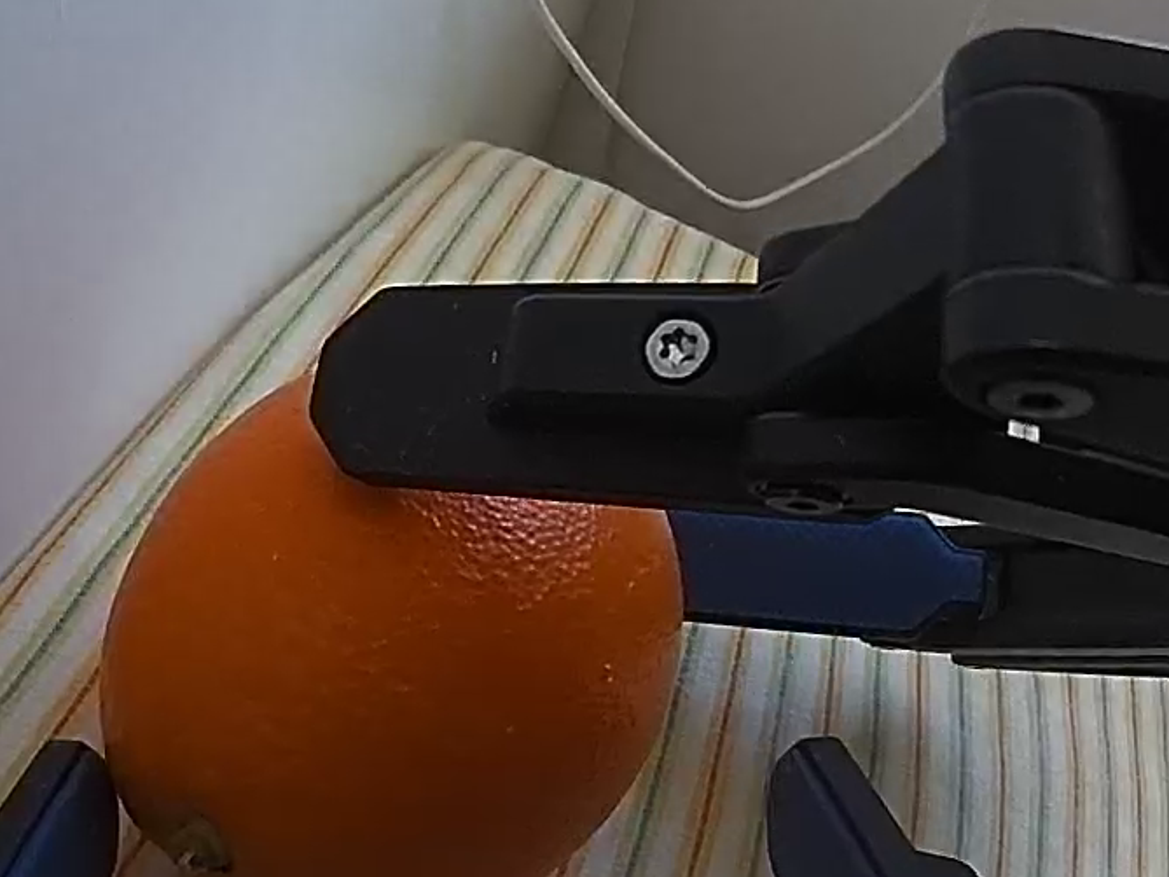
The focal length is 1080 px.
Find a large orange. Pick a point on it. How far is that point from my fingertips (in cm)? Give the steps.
Where the fingertips would meet: at (446, 750), depth ≈ 13.1 cm
Large orange: at (366, 708), depth ≈ 9.5 cm
Ahead = object depth - fingertip depth = 9.5 - 13.1 = -3.6 cm
Right of the fingertips ≈ -0.7 cm
Down from the fingertips ≈ -1.3 cm
Straight-line distance = √(ahead² + right² + down²) = √((-3.6)² + (-0.7)² + (-1.3)²) = 3.9 cm
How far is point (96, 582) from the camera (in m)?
0.146
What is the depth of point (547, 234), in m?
0.237
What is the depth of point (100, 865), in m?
0.106
